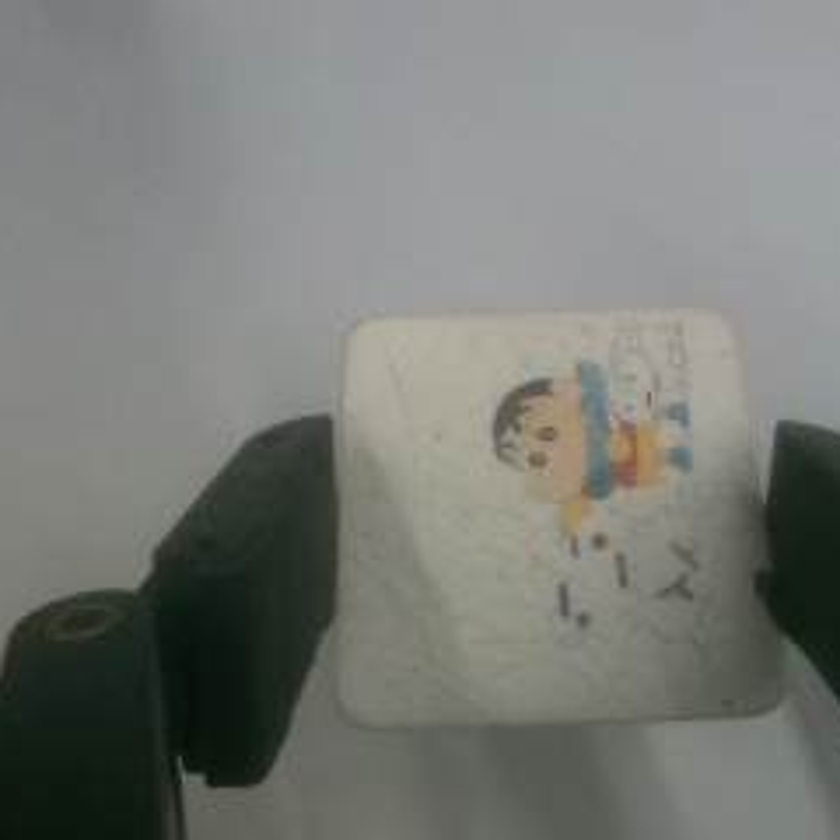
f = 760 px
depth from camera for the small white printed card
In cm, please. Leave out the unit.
8.7

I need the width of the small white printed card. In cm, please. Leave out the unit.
5.0

